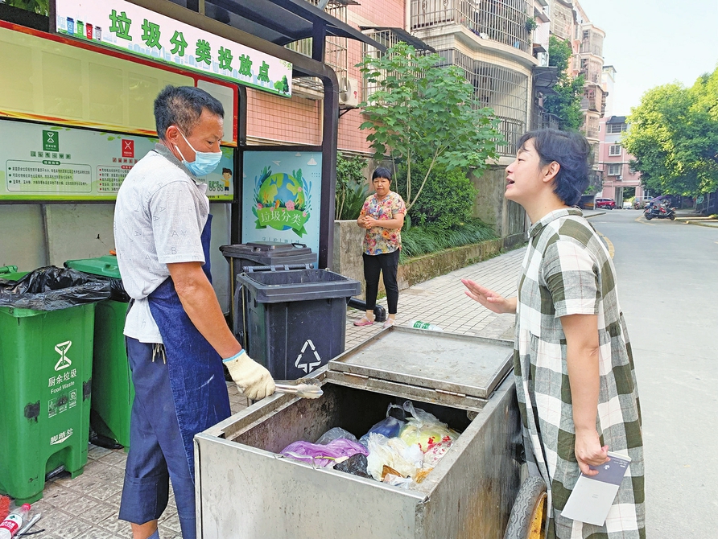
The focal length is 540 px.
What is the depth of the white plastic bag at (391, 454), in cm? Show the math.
Edge pixels: (367, 457), (423, 457)
Actual span: about 22.6 cm
Span in the image = 423 - 367 = 56 px
Depth = focal length * actual span / span in the image = 540 * 22.6 / 56 = 217.9 cm
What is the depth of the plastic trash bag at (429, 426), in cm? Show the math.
Edge pixels: (402, 405), (457, 438)
Actual span: about 28.5 cm
Span in the image = sqrt((457 - 402)^2 + (438 - 405)^2) = 64 px
Depth = focal length * actual span / span in the image = 540 * 28.5 / 64 = 240.5 cm
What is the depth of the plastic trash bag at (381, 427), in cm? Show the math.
Edge pixels: (401, 404), (365, 446)
Actual span: about 25.7 cm
Span in the image = sqrt((401 - 365)^2 + (446 - 404)^2) = 55 px
Depth = focal length * actual span / span in the image = 540 * 25.7 / 55 = 252.3 cm
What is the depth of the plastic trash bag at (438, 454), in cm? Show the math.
Edge pixels: (449, 439), (425, 467)
Actual span: about 15.5 cm
Span in the image = sqrt((449 - 425)^2 + (467 - 439)^2) = 37 px
Depth = focal length * actual span / span in the image = 540 * 15.5 / 37 = 226.2 cm
